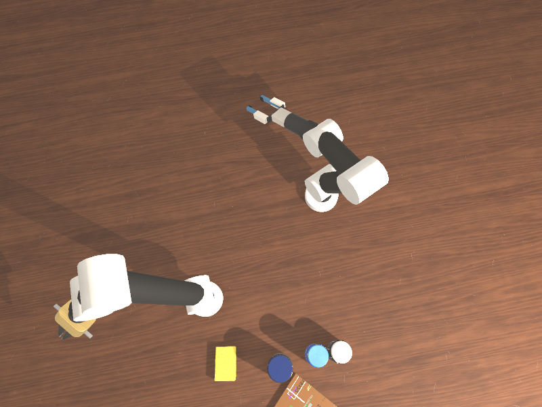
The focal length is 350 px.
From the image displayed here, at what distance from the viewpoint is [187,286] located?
92.3cm

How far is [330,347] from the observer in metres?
1.011

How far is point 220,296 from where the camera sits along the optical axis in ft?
3.678

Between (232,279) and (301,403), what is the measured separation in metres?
0.425

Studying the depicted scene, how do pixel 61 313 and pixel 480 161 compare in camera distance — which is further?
pixel 480 161

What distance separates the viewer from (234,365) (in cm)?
105.2

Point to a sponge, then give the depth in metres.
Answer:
(225, 363), 1.055 metres

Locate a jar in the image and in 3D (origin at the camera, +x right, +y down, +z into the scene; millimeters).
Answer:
(339,351), at (195, 420, 989)

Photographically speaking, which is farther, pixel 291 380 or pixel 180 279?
pixel 180 279

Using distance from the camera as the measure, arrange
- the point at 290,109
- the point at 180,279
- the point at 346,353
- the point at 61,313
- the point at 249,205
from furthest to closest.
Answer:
1. the point at 290,109
2. the point at 249,205
3. the point at 180,279
4. the point at 346,353
5. the point at 61,313

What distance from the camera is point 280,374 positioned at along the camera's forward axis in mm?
958

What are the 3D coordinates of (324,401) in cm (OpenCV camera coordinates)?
(15.7, 57.8, 101.7)

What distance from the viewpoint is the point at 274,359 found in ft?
3.190

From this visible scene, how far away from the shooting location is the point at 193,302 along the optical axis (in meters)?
0.966

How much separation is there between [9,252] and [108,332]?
483 millimetres

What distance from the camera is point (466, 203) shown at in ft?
4.076

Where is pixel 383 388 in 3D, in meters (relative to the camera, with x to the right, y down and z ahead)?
(0.334, 0.550, 1.038)

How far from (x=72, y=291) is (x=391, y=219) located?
0.994 metres

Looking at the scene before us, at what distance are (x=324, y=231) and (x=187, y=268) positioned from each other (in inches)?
19.39
